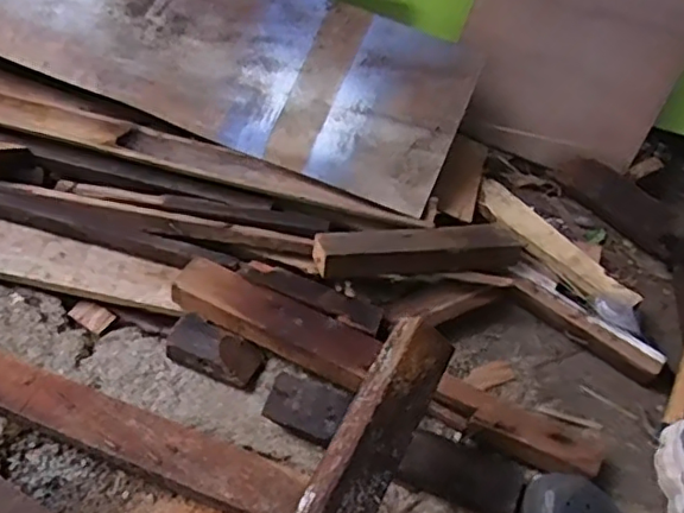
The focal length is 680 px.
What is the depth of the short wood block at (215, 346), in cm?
87.8
